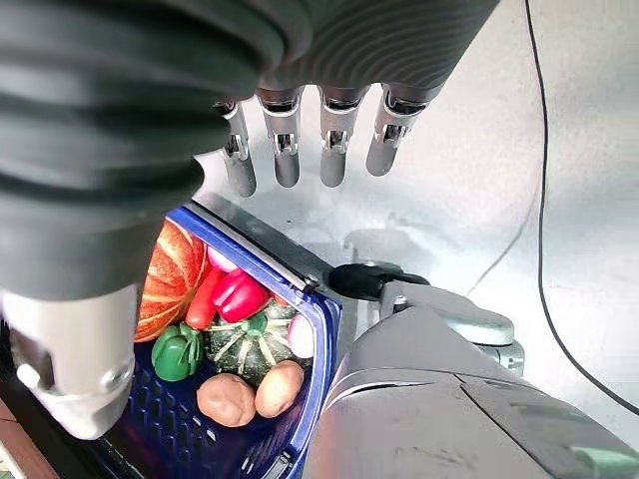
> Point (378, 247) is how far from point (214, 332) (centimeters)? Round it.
35 centimetres
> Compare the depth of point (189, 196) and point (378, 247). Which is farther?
point (378, 247)
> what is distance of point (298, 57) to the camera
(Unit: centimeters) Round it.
7 centimetres
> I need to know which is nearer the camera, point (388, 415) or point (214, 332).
point (388, 415)
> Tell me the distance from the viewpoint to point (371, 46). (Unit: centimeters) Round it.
8 centimetres
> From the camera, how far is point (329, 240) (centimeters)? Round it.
62 centimetres
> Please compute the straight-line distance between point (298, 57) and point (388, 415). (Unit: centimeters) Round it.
9 centimetres
